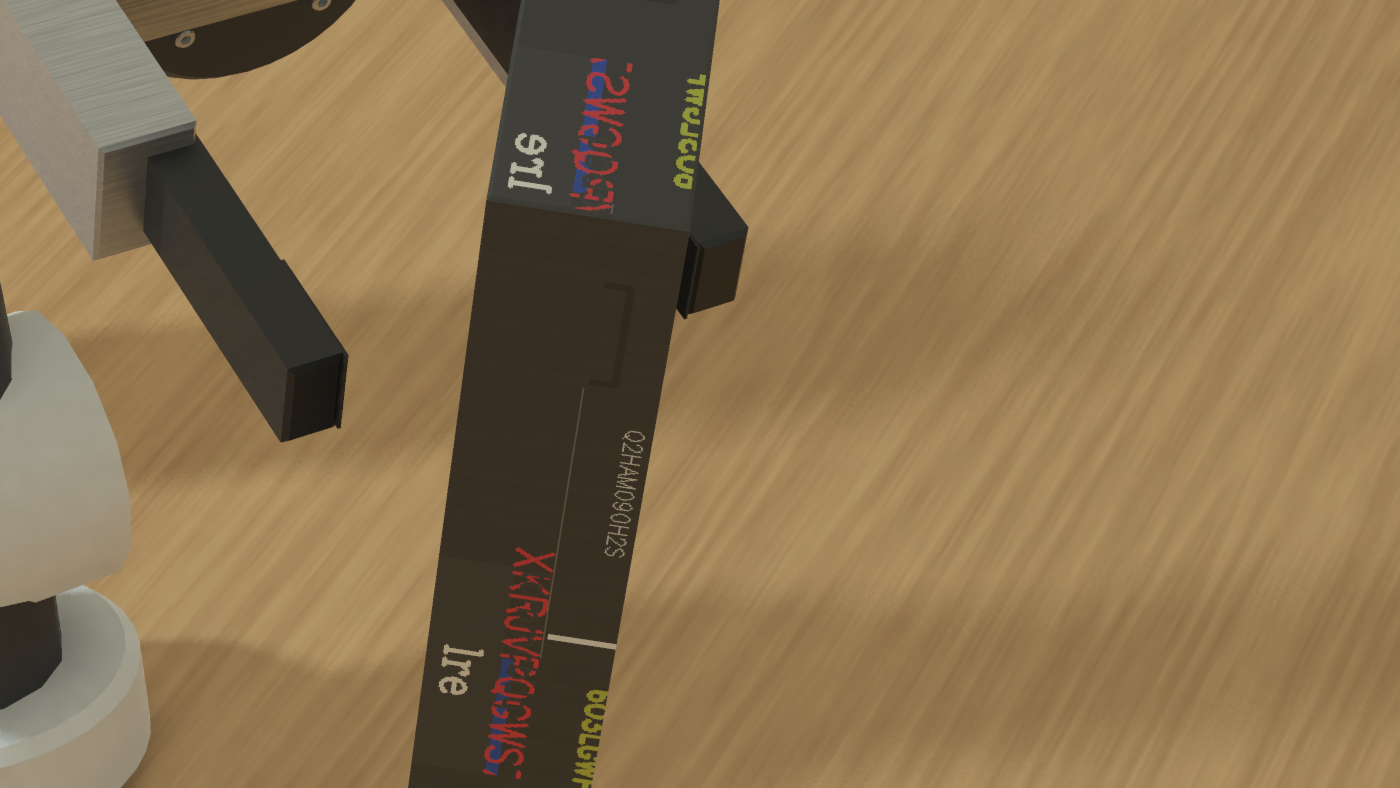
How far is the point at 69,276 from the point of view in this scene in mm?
1666

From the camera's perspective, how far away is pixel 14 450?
52.78 inches

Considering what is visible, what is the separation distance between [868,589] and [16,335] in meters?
0.283

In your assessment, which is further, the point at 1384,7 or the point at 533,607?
the point at 1384,7

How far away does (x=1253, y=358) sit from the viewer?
157.7 centimetres

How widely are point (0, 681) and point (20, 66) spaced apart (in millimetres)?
400

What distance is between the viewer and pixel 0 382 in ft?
4.409

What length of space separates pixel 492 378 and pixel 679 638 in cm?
55.4

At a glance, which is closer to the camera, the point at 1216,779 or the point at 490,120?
the point at 1216,779

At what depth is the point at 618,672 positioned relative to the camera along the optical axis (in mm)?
1439

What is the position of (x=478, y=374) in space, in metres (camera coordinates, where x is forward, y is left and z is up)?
(0.906, 0.042, 0.004)

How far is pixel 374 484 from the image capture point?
1538mm

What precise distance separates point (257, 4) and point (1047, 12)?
31.01 inches

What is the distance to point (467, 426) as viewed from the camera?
0.916 meters

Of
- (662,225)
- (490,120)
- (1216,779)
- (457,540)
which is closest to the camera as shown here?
(662,225)

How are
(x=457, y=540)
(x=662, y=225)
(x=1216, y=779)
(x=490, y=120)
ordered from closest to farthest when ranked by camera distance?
(x=662, y=225), (x=457, y=540), (x=1216, y=779), (x=490, y=120)

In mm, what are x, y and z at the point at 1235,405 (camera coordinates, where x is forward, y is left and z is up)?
(1552, -176, -4)

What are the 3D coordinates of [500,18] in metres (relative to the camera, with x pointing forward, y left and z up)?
(1.046, 0.044, 0.083)

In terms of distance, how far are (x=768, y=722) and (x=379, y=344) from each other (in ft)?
0.874

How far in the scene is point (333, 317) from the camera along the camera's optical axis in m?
1.632

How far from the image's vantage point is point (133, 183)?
39.02 inches

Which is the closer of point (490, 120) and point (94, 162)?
point (94, 162)

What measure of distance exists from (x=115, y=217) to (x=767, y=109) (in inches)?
30.25
